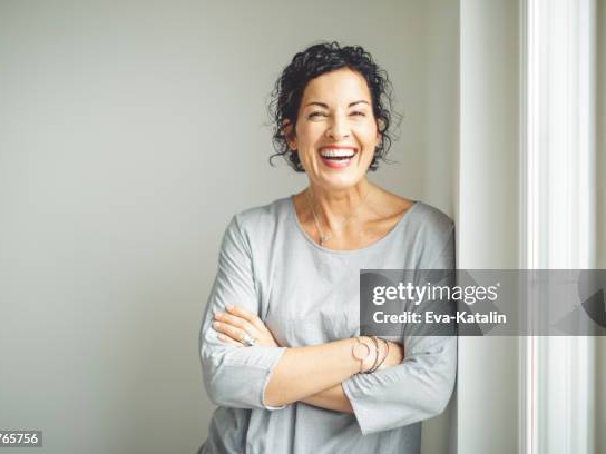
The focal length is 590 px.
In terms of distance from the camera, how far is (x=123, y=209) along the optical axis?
2.23 meters

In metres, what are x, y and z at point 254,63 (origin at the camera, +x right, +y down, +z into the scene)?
(-0.18, -0.60, 2.17)

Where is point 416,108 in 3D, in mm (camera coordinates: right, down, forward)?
(400, -420, 2081)

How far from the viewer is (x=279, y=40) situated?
2150 millimetres

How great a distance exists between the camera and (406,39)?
2.09 m

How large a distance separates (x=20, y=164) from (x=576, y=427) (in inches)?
81.8

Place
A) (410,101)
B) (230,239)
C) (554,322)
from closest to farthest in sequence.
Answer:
(554,322)
(230,239)
(410,101)

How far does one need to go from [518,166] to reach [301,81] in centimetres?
54

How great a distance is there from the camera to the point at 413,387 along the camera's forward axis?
1265 mm

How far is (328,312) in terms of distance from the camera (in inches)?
54.5

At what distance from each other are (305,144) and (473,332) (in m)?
0.58

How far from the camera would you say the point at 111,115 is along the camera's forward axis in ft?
7.26

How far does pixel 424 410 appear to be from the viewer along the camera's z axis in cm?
128

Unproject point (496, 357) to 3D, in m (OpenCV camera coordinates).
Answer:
(0.42, 0.28, 1.26)

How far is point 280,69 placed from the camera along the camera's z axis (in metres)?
2.17

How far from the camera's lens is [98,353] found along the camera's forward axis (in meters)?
2.26

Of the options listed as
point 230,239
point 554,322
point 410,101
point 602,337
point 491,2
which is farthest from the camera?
point 410,101

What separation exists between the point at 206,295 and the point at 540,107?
61.3 inches

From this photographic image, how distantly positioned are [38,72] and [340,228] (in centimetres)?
145

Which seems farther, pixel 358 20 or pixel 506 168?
pixel 358 20

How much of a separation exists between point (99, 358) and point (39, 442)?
404mm

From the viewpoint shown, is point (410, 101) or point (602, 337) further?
point (410, 101)
